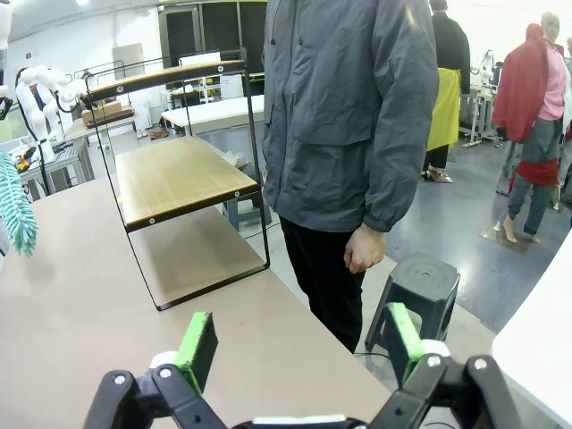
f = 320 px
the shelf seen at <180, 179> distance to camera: 52.1 cm
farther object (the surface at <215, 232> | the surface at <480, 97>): The surface at <480, 97>
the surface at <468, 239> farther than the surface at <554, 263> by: 144.9 cm
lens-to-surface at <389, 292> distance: 117.7 cm
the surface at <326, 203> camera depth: 67.9 cm
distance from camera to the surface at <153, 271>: 57.0 cm
